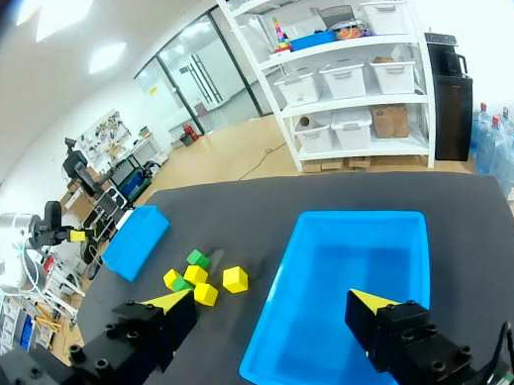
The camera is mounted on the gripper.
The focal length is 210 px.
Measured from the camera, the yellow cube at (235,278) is 32 cm away.
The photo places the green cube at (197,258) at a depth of 39 cm.
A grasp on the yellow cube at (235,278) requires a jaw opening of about 4 cm.
